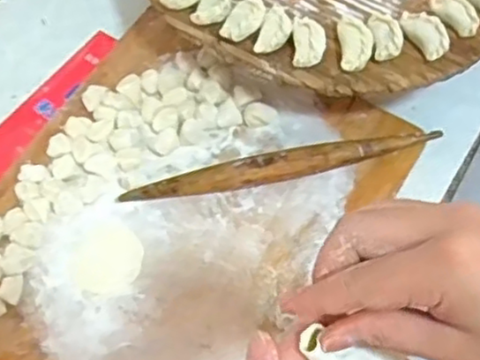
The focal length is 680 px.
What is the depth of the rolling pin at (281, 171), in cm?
70.6
